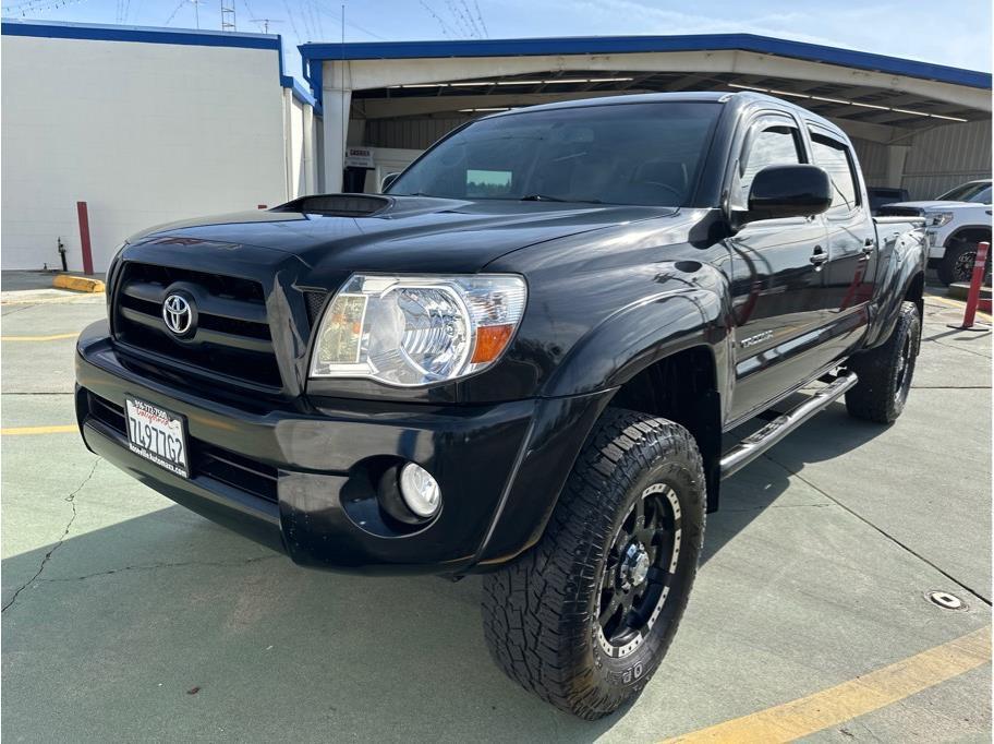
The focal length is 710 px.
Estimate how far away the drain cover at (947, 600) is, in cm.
267.8
